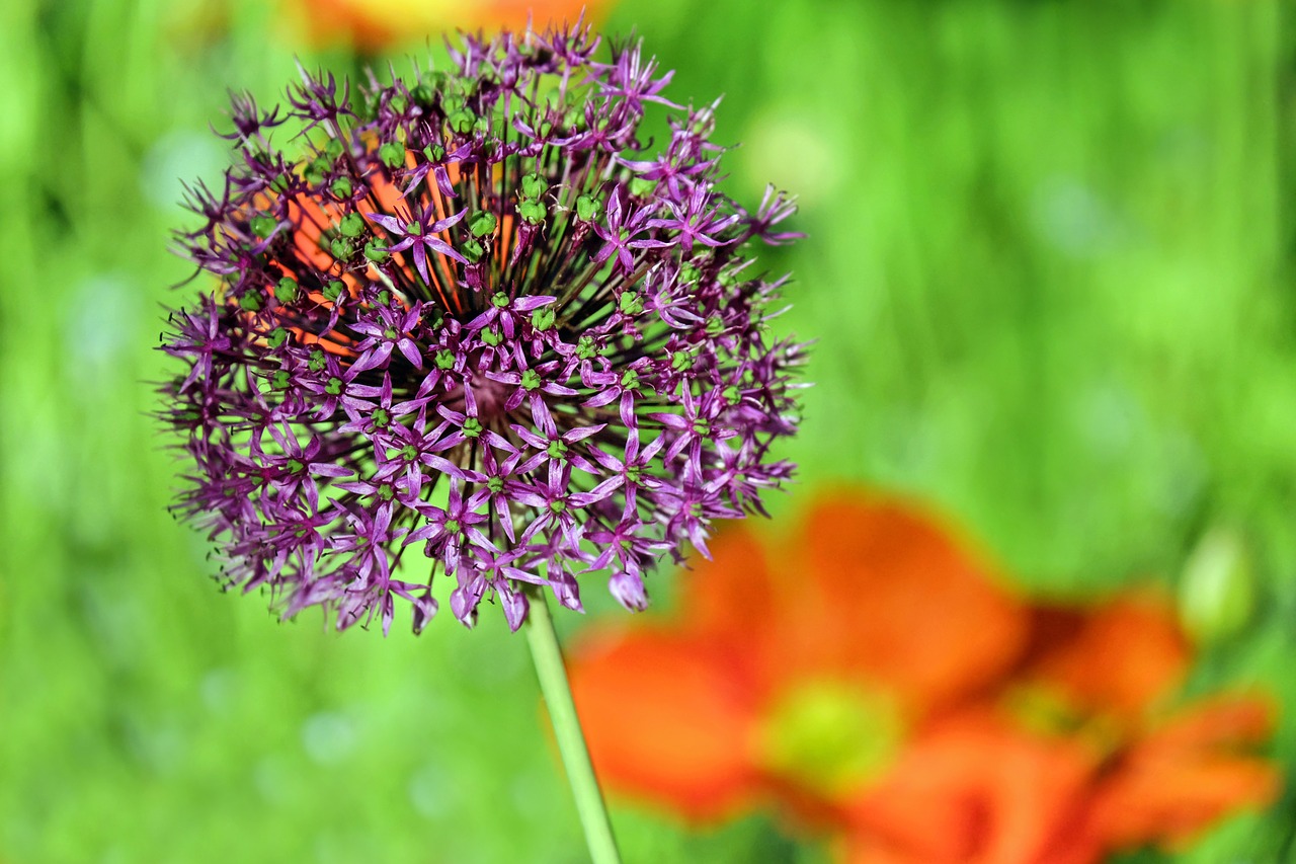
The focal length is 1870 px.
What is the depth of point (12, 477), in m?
0.42
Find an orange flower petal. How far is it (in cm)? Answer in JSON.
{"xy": [896, 601], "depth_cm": 35.4}
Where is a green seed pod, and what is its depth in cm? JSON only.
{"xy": [1217, 586], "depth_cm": 32.5}
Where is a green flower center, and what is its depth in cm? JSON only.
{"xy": [831, 734], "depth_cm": 36.1}
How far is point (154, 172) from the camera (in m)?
0.42
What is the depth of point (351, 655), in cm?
40.5
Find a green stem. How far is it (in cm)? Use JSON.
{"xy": [569, 729], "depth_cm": 22.9}
